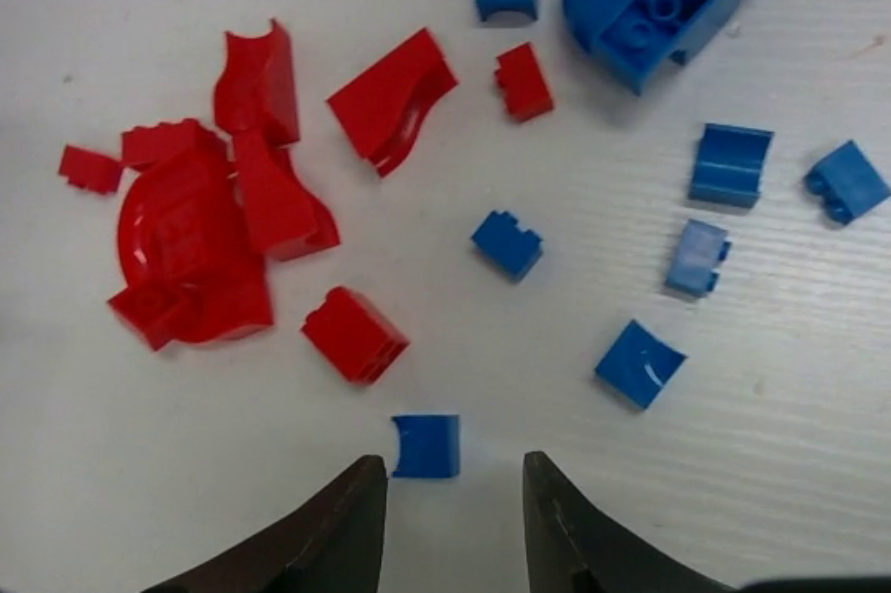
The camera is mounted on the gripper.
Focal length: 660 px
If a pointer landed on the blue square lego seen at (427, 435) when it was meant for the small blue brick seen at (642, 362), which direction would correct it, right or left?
right
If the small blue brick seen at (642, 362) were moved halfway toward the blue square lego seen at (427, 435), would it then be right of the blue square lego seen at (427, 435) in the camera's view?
yes
